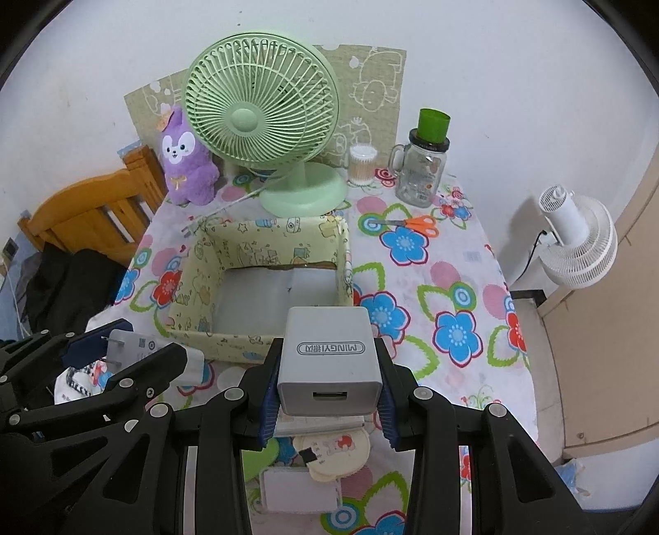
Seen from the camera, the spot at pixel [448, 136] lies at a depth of 451 millimeters.
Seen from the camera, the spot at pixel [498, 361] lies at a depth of 287 millimeters.
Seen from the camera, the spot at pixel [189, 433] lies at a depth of 61 millimeters.
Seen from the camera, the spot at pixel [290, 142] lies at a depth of 282 millimeters.
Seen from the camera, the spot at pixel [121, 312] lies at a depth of 344 millimeters.
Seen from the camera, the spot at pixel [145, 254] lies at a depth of 413 millimeters.
